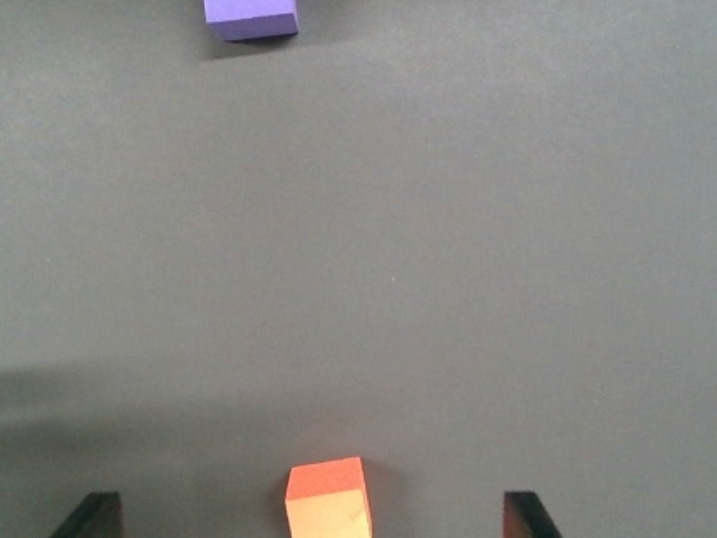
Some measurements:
Checking: how far is the orange block from my camera right now? If it isn't there, say "missing".
roughly 49.8 cm
distance from camera to the surface at (578, 222)?
roughly 53.1 cm
